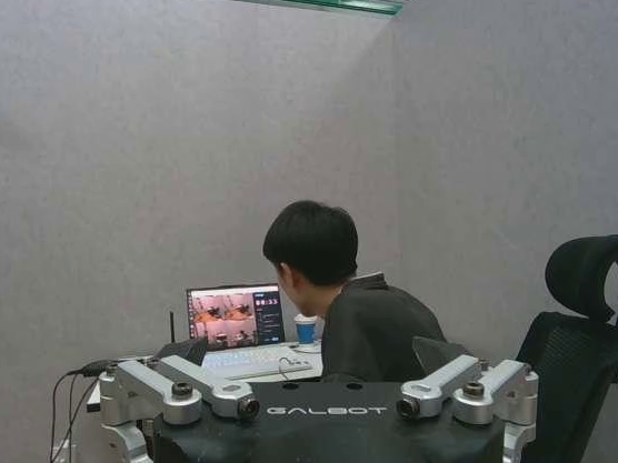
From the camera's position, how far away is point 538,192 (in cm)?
128.1

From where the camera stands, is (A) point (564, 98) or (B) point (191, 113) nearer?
(A) point (564, 98)

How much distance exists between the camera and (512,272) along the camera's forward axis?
1376 mm

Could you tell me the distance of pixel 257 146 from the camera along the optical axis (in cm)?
182.6

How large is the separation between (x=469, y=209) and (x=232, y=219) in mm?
906

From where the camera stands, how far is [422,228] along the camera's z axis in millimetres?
1830

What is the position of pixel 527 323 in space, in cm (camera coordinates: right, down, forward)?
(65.6, 27.8, 132.0)

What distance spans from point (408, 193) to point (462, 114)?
0.441 metres

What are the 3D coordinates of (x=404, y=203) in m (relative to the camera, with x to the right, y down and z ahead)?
(0.423, -0.124, 1.968)

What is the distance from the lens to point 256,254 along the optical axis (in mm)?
1781

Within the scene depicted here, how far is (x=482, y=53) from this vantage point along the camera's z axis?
4.864 ft

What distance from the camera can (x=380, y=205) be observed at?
6.524ft

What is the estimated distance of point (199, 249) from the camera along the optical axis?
1730mm

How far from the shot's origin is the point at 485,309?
4.885 ft

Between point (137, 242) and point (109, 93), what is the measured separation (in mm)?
584

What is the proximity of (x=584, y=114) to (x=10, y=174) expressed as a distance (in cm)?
183.1

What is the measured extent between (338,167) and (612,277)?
1.125m

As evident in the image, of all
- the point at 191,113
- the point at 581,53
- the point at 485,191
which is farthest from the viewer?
the point at 191,113

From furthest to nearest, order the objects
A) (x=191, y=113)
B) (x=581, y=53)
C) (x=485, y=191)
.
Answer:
(x=191, y=113) → (x=485, y=191) → (x=581, y=53)

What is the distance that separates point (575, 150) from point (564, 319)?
1.514 ft

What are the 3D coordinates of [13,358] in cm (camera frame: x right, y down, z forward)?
(-106.6, 45.8, 150.1)

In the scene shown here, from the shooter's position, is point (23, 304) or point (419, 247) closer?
point (23, 304)

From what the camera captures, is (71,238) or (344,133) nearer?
(71,238)
